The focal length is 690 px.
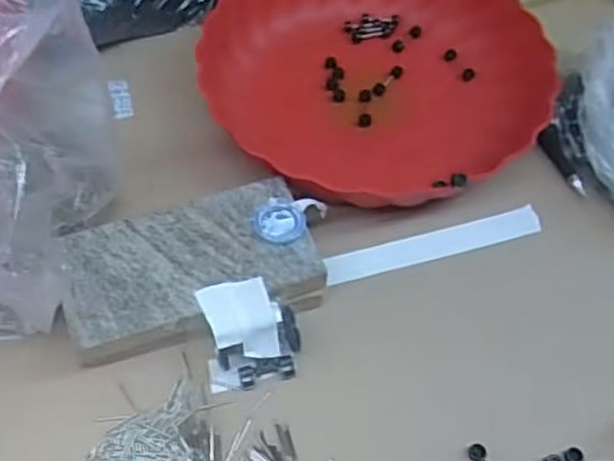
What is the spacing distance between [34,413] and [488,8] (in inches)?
17.02

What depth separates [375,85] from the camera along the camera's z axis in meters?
0.525

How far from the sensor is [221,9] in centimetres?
51.1

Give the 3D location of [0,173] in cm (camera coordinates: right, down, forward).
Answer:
(-13.5, -2.5, 29.1)

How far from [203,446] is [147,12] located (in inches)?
13.28

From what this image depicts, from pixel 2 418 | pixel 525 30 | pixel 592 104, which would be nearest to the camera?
pixel 2 418

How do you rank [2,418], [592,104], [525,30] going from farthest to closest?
[525,30]
[592,104]
[2,418]

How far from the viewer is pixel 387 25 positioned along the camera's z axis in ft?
1.842

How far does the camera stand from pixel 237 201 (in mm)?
422

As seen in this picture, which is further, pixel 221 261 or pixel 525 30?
pixel 525 30

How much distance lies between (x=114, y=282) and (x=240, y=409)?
102mm

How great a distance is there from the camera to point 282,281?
0.397 metres

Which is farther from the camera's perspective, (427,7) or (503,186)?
(427,7)

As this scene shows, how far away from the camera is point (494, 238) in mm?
471

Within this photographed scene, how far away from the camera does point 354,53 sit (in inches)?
21.49

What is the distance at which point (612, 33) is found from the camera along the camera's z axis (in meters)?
0.458

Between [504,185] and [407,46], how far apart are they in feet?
0.480

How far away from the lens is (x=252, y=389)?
1.298 ft

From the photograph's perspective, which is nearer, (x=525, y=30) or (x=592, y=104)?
(x=592, y=104)

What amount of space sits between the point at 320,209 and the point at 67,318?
16.4 cm

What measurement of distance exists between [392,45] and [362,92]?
0.197 ft

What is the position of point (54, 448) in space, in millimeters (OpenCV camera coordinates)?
(-139, 119, 367)

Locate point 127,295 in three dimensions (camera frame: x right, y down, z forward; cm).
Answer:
(-10.2, 3.7, 38.3)
